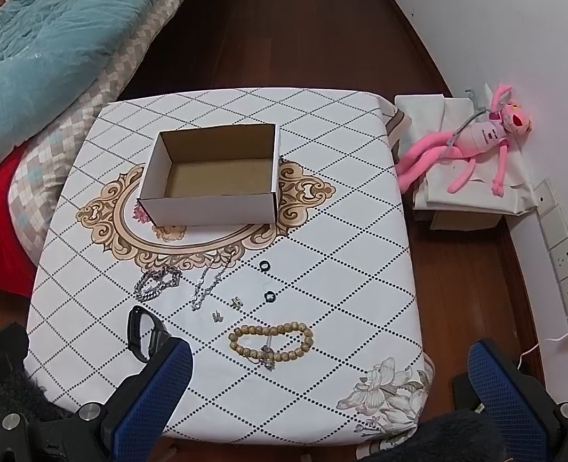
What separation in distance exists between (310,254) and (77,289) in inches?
13.39

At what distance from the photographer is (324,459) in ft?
2.057

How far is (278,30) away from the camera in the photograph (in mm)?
1511

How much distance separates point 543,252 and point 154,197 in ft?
2.905

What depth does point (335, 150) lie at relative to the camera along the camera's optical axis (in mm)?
503

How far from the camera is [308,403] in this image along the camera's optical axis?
331mm

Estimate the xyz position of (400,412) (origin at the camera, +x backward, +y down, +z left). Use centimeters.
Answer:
(-31.9, 20.9, -12.9)

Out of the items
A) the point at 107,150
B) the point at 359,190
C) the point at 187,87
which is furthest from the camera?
the point at 187,87

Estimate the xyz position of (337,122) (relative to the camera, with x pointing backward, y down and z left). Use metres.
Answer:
(-0.533, -0.185, -0.088)

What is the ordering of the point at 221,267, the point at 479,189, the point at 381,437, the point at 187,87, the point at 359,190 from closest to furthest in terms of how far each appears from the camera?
1. the point at 381,437
2. the point at 221,267
3. the point at 359,190
4. the point at 479,189
5. the point at 187,87

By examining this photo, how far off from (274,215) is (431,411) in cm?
65.5

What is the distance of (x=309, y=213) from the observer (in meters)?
0.448

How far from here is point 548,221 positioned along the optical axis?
0.637m

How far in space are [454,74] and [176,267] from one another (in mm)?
1235

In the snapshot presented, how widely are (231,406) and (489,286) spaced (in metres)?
0.828

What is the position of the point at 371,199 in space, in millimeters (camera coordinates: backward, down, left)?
(-456, -46, -124)

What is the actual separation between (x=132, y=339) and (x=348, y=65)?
139.4 centimetres

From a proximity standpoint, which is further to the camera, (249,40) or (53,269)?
(249,40)

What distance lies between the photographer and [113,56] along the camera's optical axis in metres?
0.679

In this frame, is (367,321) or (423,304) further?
(423,304)

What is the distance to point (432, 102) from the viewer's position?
0.887m

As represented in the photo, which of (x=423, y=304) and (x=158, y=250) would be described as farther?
(x=423, y=304)

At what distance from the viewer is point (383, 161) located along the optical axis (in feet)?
1.608
